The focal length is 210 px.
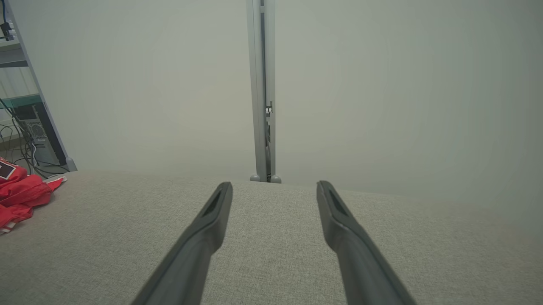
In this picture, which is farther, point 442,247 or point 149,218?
point 149,218

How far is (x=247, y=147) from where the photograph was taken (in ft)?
2.397

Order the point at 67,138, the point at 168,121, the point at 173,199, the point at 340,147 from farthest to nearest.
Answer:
the point at 67,138 → the point at 168,121 → the point at 340,147 → the point at 173,199

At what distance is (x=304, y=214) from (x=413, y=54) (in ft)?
1.620

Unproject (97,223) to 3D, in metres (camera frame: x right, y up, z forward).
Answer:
(-0.270, -0.084, 0.318)

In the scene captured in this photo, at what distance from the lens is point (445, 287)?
0.222 metres

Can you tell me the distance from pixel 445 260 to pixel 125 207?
48.8cm

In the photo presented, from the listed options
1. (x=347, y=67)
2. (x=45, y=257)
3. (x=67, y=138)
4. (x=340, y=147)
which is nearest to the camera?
(x=45, y=257)

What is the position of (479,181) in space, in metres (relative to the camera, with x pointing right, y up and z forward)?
(0.596, -0.032, 0.577)

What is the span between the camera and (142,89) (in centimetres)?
72.0

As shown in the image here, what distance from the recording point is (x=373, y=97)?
0.571 metres

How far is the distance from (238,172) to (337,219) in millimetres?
718

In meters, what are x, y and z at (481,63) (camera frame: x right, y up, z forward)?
(0.500, 0.254, 0.472)

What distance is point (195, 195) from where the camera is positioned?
399 millimetres

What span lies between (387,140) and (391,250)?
0.426 m

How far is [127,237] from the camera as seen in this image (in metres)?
0.291

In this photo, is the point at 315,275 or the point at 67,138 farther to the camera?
the point at 67,138

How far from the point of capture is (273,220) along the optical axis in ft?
1.069

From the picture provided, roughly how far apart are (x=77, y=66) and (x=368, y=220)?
1062mm

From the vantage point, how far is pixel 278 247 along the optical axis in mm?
272

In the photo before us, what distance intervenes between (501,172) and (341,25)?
59.3 cm

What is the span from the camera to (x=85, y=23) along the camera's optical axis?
2.159 ft

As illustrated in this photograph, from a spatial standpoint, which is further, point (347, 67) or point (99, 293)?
point (347, 67)
